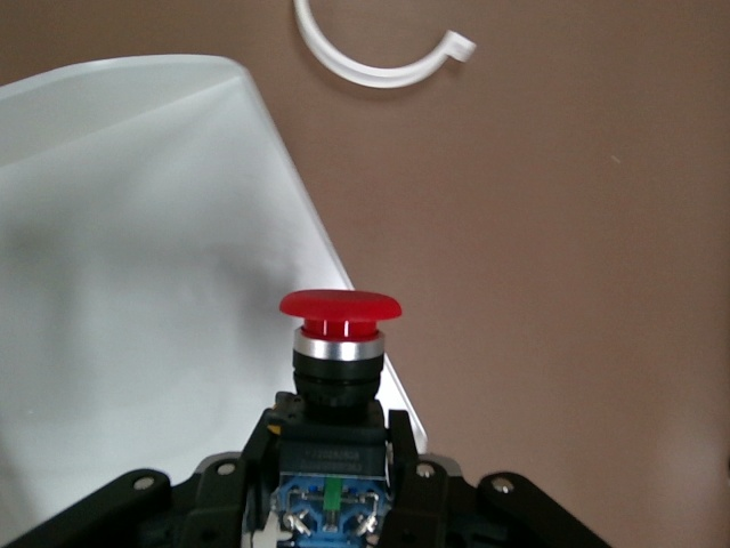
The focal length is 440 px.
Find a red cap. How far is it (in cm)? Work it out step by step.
Location: (338, 314)
Edges: (285, 313), (397, 316)
Size in pixels = √((397 - 285)² + (316 - 313)²) = 112 px
Actual size ≈ 3.6 cm
Distance = focal length × actual size / size in pixels = 440 × 3.6 / 112 = 14.1 cm
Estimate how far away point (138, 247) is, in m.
0.245
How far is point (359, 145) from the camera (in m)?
0.415
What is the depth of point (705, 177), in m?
0.483
